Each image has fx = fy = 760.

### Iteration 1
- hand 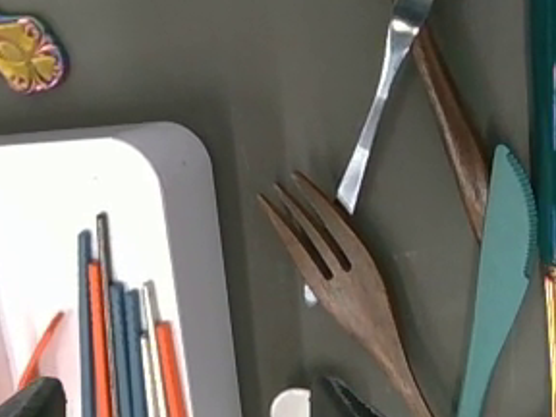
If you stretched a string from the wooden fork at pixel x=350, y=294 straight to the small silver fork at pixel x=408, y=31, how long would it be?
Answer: 7.8 centimetres
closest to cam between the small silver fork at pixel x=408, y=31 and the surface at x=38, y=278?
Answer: the small silver fork at pixel x=408, y=31
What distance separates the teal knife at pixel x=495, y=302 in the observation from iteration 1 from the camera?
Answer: 22.2 centimetres

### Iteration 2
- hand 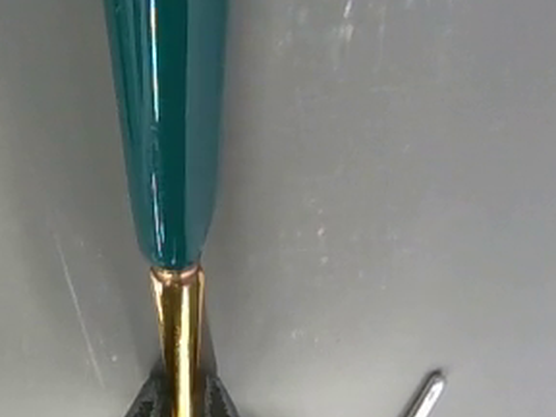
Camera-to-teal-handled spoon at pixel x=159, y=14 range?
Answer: 8.7 centimetres
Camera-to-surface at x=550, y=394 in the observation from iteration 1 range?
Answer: 22.9 centimetres

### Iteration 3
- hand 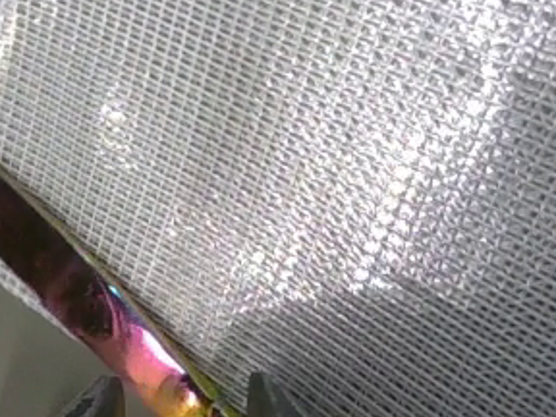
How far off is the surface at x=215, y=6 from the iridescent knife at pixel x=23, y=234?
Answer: 6.9 centimetres
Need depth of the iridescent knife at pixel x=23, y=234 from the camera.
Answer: 16.9 centimetres
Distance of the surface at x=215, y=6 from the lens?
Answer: 14.1 centimetres
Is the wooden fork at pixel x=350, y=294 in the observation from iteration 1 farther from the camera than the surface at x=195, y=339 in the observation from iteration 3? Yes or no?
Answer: yes
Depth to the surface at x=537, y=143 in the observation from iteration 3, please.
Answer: 11.8 centimetres
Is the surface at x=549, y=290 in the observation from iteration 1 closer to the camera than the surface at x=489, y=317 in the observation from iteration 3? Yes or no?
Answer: no
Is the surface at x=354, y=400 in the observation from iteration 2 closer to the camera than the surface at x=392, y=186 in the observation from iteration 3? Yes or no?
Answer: no
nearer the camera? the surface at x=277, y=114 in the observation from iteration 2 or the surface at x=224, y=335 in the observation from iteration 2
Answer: the surface at x=277, y=114 in the observation from iteration 2
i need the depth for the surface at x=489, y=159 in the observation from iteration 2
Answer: 11.9 centimetres
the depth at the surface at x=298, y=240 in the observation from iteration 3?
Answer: 13.9 centimetres
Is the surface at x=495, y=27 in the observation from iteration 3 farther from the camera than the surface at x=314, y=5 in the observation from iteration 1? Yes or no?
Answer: no
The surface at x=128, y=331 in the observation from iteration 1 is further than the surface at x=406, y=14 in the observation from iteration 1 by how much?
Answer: 5.9 centimetres
